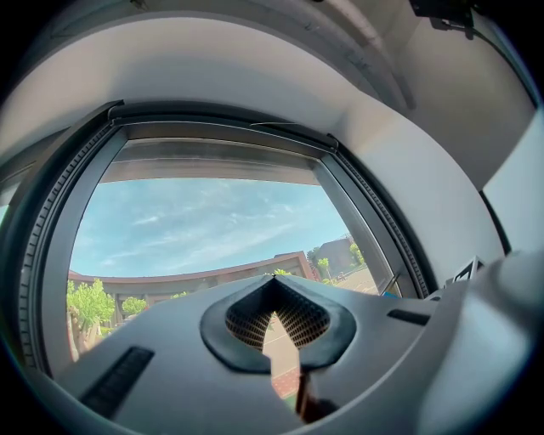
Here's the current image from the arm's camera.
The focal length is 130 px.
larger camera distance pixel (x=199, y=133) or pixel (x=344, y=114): Pixel (x=344, y=114)
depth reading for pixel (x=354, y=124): 17.3 inches
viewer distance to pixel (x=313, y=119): 18.4 inches
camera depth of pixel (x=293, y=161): 22.2 inches
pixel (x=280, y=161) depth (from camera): 21.2 inches
